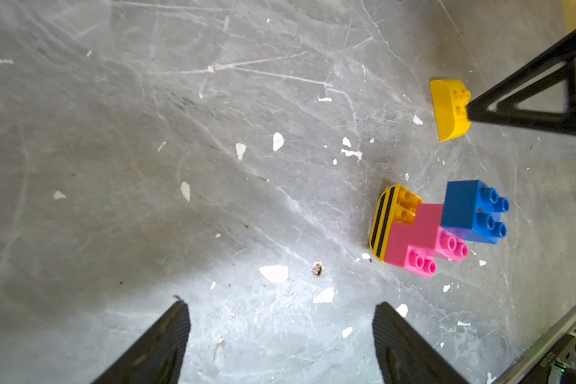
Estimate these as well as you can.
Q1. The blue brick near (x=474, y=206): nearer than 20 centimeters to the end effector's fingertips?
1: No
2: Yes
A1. 2: Yes

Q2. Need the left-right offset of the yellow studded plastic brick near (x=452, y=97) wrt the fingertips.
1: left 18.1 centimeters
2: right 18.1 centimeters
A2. 2: right 18.1 centimeters

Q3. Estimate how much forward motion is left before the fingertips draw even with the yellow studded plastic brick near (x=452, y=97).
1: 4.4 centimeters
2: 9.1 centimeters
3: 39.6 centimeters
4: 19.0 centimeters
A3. 4: 19.0 centimeters

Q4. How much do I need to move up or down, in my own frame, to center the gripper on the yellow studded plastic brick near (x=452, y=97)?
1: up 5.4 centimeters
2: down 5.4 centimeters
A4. 1: up 5.4 centimeters

